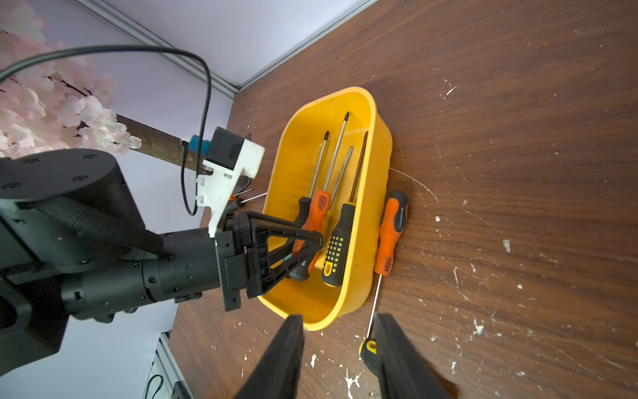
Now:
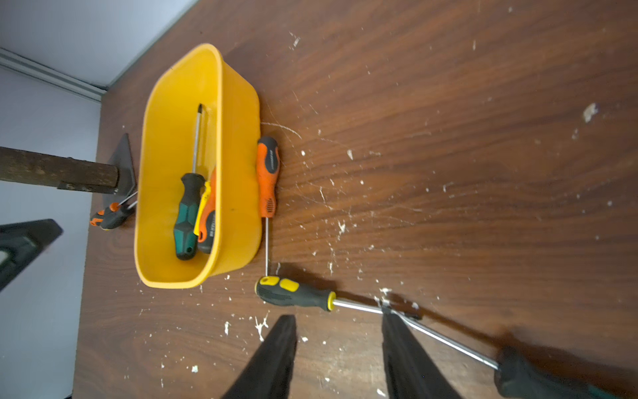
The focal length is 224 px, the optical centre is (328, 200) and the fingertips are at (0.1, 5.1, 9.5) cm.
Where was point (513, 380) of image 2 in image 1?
out of view
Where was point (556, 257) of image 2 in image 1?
out of view
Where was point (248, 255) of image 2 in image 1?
[355, 305]
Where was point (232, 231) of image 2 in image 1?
[353, 285]
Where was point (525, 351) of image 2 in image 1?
out of view
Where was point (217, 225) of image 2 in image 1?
[346, 280]
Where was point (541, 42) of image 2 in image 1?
out of view
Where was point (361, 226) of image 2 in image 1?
[509, 340]
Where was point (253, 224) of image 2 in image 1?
[367, 277]
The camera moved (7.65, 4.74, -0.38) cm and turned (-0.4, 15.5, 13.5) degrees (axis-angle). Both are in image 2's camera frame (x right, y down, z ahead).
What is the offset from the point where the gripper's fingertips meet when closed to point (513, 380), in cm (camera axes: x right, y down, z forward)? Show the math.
Match in image 1: out of view, so can't triangulate
Estimated depth ≈ 12.9 cm
Right of the camera ≈ 10.6 cm
Down from the camera ≈ 9.7 cm
Offset = (right, down, depth) - fingertips = (10.6, 9.7, 12.9) - (0.1, 5.1, 9.5) = (10.5, 4.6, 3.4) cm
Between the fingers? no
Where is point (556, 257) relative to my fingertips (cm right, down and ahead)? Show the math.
Match in image 1: out of view, so can't triangulate
Estimated depth ≈ 14.3 cm
Right of the camera ≈ 14.6 cm
Down from the camera ≈ 3.4 cm
Offset = (right, down, depth) - fingertips = (14.6, 3.4, 14.3) - (0.1, 5.1, 9.5) = (14.5, -1.7, 4.8) cm
Between the fingers? no
